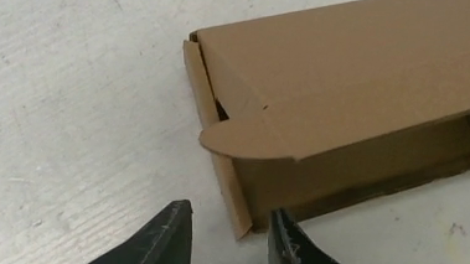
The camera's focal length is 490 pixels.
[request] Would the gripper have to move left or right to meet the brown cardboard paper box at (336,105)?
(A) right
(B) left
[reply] (A) right
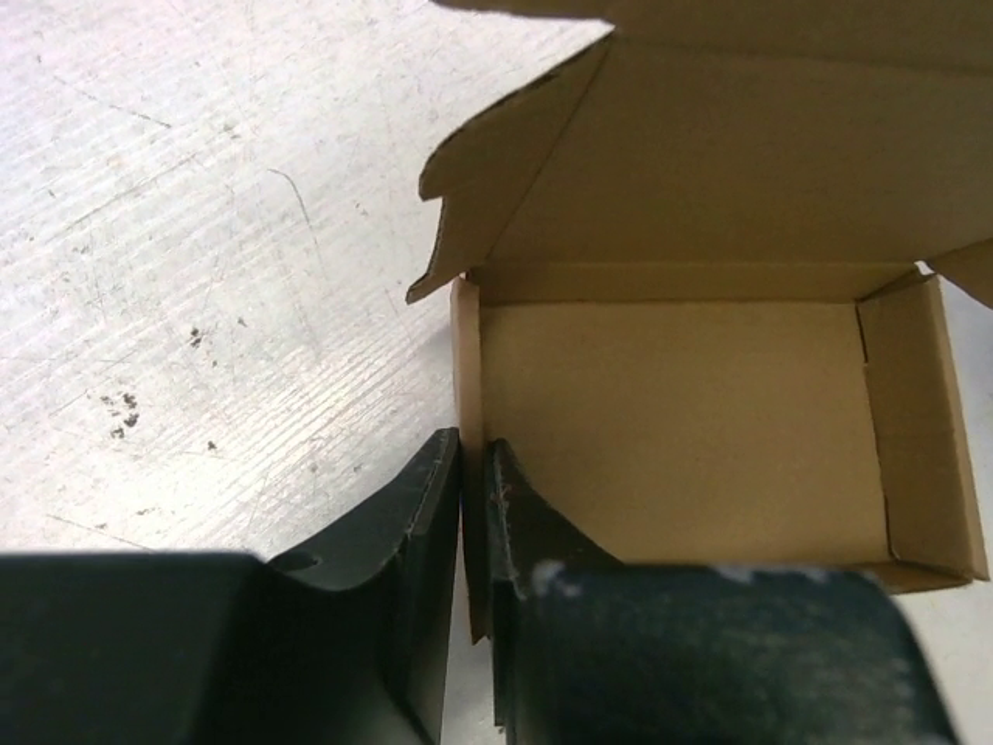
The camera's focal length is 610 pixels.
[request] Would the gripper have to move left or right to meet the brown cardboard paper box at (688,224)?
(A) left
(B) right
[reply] (B) right
